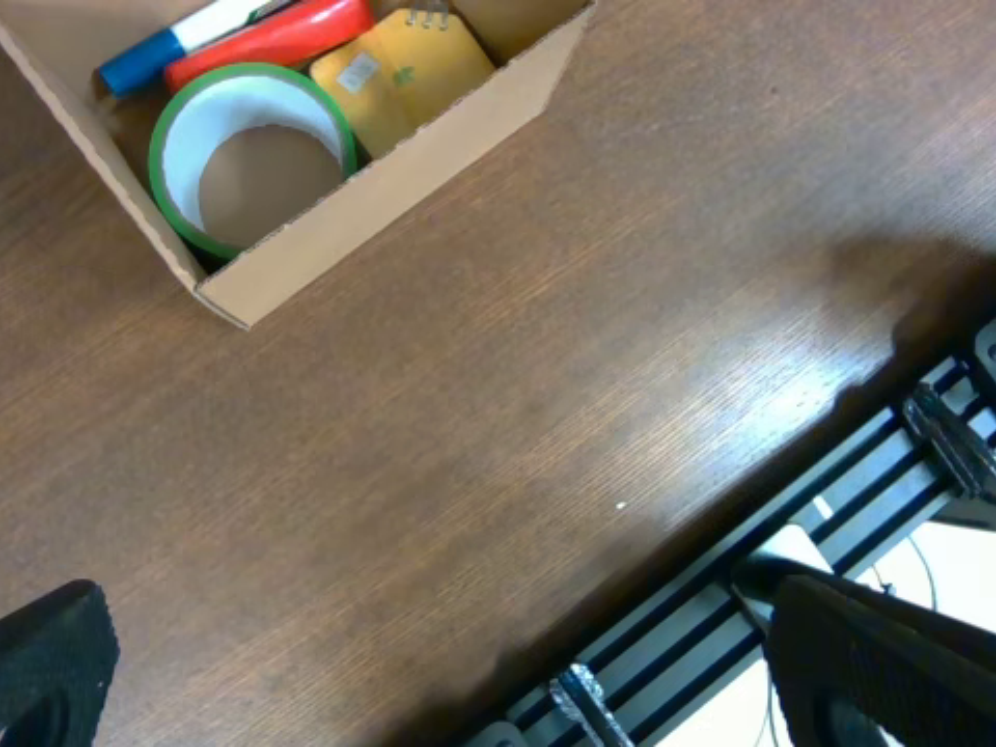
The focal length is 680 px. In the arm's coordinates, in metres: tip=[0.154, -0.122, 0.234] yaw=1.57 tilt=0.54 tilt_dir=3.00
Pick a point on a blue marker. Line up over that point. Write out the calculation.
Blue marker: pixel (131, 69)
Going straight down, the gripper lands at: (406, 476)
Error right in the image ≈ -0.130 m
Error up in the image ≈ 0.188 m
Image right, in the arm's axes = (cos(yaw), sin(yaw)) = (cos(1.57), sin(1.57)) = (0.001, 1.000)
Image up, in the arm's axes = (-sin(yaw), cos(yaw)) = (-1.000, 0.001)
Move = error right × image right + error up × image up = -0.130 × (0.001, 1.000) + 0.188 × (-1.000, 0.001) = (-0.188, -0.130) m
New position = tip + move = (0.154, -0.122) + (-0.188, -0.130) = (-0.034, -0.252) m
Distance to move = √((-0.188)² + (-0.130)²) = 0.229 m
Already lined up (within 0.02 m)? 0.229 ≥ 0.02, so no
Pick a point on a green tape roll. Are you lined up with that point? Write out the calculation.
Green tape roll: pixel (243, 96)
Going straight down, the gripper lands at: (406, 476)
Error right in the image ≈ -0.079 m
Error up in the image ≈ 0.178 m
Image right, in the arm's axes = (cos(yaw), sin(yaw)) = (cos(1.57), sin(1.57)) = (0.001, 1.000)
Image up, in the arm's axes = (-sin(yaw), cos(yaw)) = (-1.000, 0.001)
Move = error right × image right + error up × image up = -0.079 × (0.001, 1.000) + 0.178 × (-1.000, 0.001) = (-0.178, -0.079) m
New position = tip + move = (0.154, -0.122) + (-0.178, -0.079) = (-0.024, -0.201) m
Distance to move = √((-0.178)² + (-0.079)²) = 0.195 m
Lined up (within 0.02 m)? 0.195 ≥ 0.02, so no
